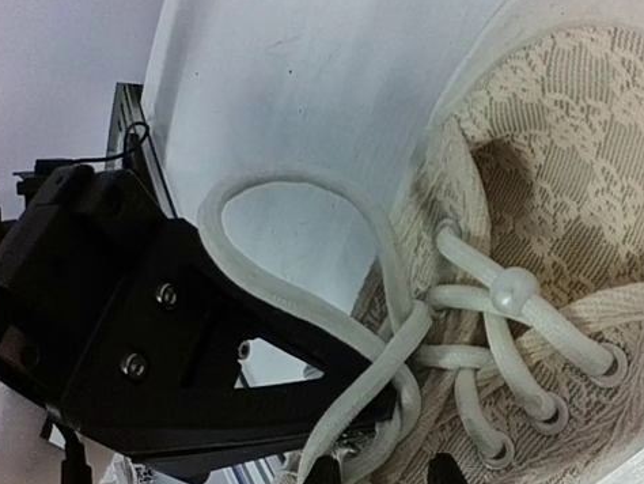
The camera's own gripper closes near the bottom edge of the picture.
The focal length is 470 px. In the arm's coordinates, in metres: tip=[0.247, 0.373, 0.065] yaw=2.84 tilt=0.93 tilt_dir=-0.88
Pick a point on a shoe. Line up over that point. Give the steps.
Shoe: at (614, 192)
Going straight down, the gripper lands at: (414, 461)
Error right in the picture ≈ 0.035 m
Error up in the picture ≈ 0.059 m
Picture right, in the arm's axes = (cos(yaw), sin(yaw)) = (cos(2.84), sin(2.84)) = (-0.955, 0.297)
Picture up, in the arm's axes = (-sin(yaw), cos(yaw)) = (-0.297, -0.955)
Move = error right * picture right + error up * picture up = 0.035 * (-0.955, 0.297) + 0.059 * (-0.297, -0.955) = (-0.051, -0.046) m
Target = tip + move = (0.247, 0.373) + (-0.051, -0.046) = (0.196, 0.327) m
Distance to move = sqrt((-0.051)^2 + (-0.046)^2) = 0.069 m
Lined up to begin with (within 0.02 m)? 0.069 >= 0.02, so no
